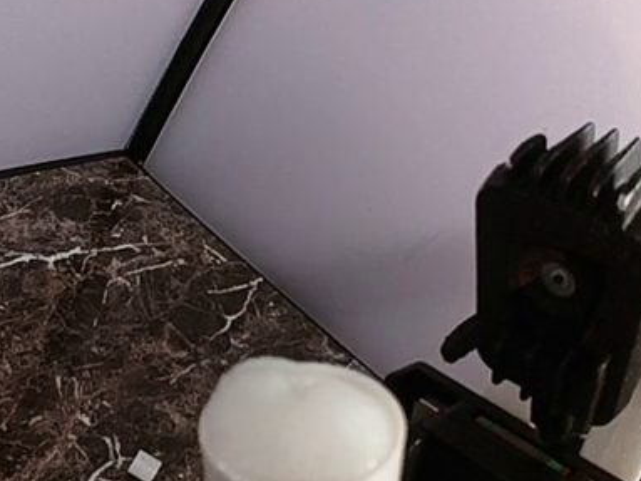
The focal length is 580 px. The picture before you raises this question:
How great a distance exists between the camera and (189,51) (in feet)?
2.809

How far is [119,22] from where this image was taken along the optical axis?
2.286 ft

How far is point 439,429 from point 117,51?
74.3cm

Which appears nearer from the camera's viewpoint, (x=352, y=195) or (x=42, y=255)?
(x=42, y=255)

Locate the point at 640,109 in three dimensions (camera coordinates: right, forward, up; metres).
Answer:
(0.406, 0.640, 0.165)

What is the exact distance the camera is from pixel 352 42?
2.532 ft

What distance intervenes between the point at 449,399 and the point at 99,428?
403 mm

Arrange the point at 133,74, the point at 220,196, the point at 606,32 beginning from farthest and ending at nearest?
the point at 220,196 → the point at 133,74 → the point at 606,32

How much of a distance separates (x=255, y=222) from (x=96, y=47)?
0.358m

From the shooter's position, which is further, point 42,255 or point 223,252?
point 223,252

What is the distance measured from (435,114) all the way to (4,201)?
0.562 m

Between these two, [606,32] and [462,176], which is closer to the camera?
[606,32]

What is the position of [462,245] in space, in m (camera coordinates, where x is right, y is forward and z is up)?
(0.195, 0.771, -0.007)

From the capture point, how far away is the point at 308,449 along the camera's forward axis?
5.5 cm

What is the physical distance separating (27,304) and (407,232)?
503 millimetres

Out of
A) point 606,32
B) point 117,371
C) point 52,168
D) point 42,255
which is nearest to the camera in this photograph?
point 117,371

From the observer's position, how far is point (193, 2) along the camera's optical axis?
80.1cm

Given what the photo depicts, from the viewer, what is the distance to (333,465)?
54 mm

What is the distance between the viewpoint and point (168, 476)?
0.468 meters

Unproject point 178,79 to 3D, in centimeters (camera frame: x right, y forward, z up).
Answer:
(-22.6, 87.6, 25.7)

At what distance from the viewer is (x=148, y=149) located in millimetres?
935

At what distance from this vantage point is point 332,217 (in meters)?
0.839

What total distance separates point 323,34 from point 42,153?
0.433m
